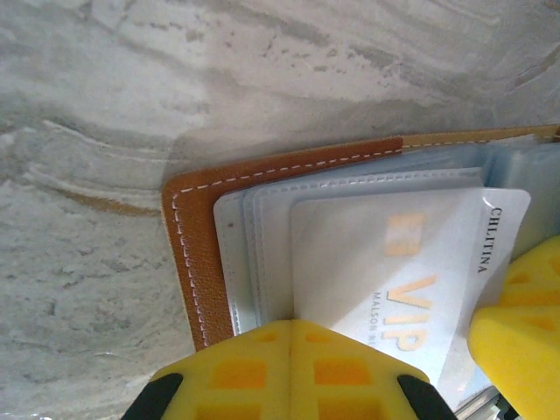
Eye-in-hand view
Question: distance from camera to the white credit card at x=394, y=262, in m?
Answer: 0.086 meters

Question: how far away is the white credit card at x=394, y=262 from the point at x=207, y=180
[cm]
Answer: 5.0 centimeters

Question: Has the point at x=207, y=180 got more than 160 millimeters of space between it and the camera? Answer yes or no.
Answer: no

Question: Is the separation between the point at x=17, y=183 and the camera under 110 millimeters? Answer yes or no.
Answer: yes

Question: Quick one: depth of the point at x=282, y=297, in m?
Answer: 0.086 meters

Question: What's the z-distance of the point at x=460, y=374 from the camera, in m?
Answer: 0.109 meters

